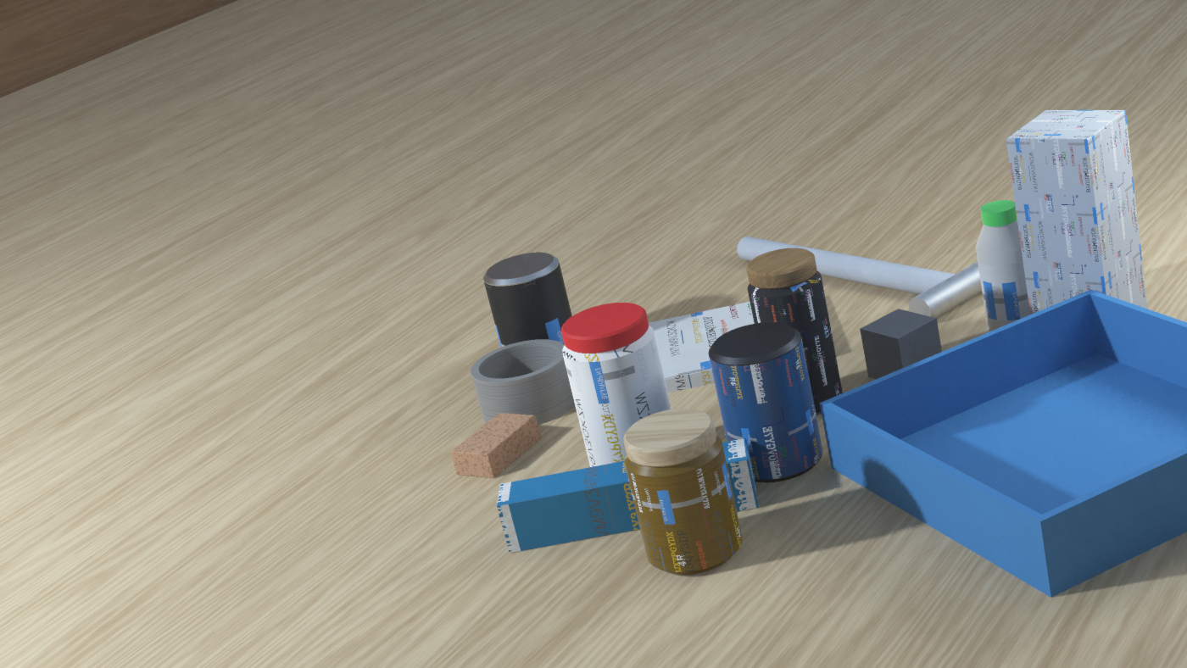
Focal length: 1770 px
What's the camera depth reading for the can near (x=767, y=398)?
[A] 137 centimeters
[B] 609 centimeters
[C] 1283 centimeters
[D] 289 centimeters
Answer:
A
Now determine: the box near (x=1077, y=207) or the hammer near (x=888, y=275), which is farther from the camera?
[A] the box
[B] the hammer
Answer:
B
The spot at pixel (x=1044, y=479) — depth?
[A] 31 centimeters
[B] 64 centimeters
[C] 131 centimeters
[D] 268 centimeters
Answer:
C
